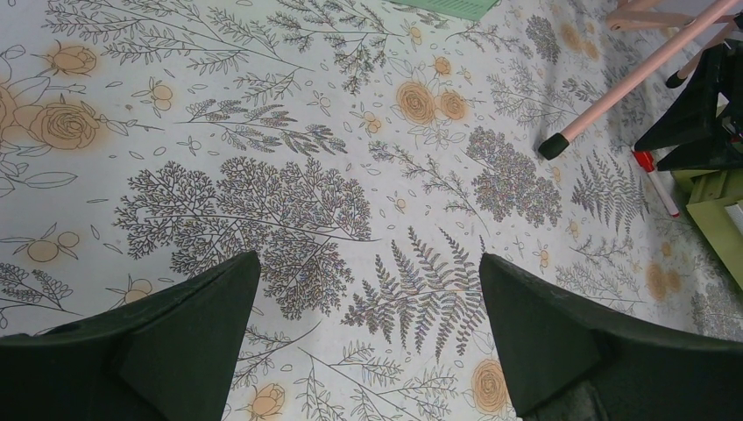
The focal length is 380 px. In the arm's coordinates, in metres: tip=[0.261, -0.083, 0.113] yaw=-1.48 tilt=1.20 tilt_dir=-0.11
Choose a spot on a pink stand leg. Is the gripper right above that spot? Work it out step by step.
Pink stand leg: pixel (555, 144)
Spot straight below the gripper: (290, 284)
Offset right in the picture ≈ 0.250 m
Offset up in the picture ≈ 0.147 m
Picture right, in the arm's axes = (cos(yaw), sin(yaw)) = (cos(-1.48), sin(-1.48)) = (0.091, -0.996)
Picture up, in the arm's axes = (-sin(yaw), cos(yaw)) = (0.996, 0.091)
Move = offset right · picture right + offset up · picture up = 0.250 · (0.091, -0.996) + 0.147 · (0.996, 0.091) = (0.169, -0.236) m
New position = tip + move = (0.261, -0.083) + (0.169, -0.236) = (0.430, -0.319) m
Length of the move = √(0.169² + (-0.236)²) = 0.290 m
Lined up (within 0.02 m)? 0.290 ≥ 0.02, so no
